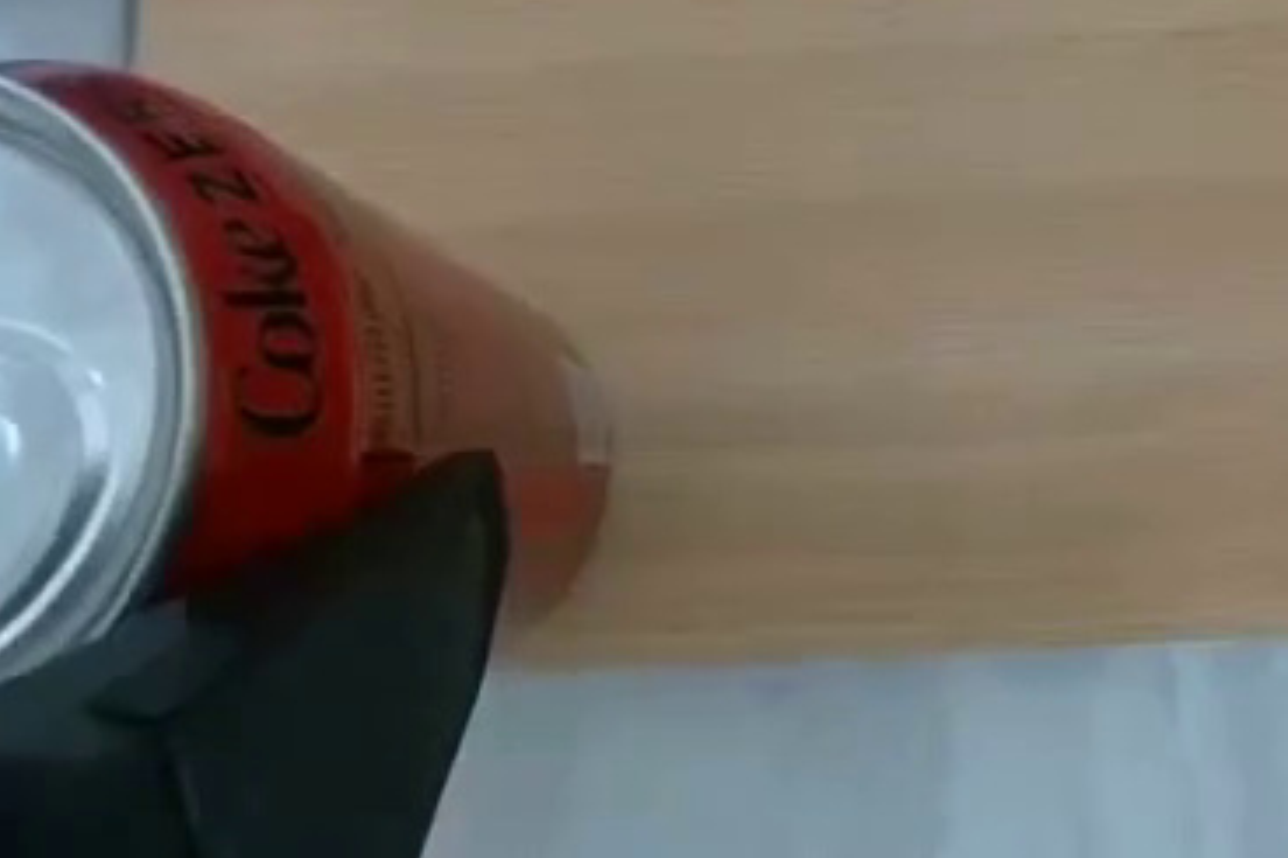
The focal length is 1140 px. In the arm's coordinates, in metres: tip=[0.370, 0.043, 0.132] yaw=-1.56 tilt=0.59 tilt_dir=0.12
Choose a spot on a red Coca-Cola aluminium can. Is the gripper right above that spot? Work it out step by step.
Red Coca-Cola aluminium can: at (82, 355)
Going straight down, the gripper lands at: (894, 548)
Offset right in the picture ≈ -0.061 m
Offset up in the picture ≈ 0.010 m
Picture right, in the arm's axes = (cos(yaw), sin(yaw)) = (cos(-1.56), sin(-1.56)) = (0.011, -1.000)
Picture up, in the arm's axes = (-sin(yaw), cos(yaw)) = (1.000, 0.011)
Move = offset right × picture right + offset up × picture up = -0.061 × (0.011, -1.000) + 0.010 × (1.000, 0.011) = (0.009, 0.061) m
Target = tip + move = (0.370, 0.043) + (0.009, 0.061) = (0.379, 0.104) m
Distance to move = √(0.009² + 0.061²) = 0.062 m
Lined up (within 0.02 m)? 0.062 ≥ 0.02, so no
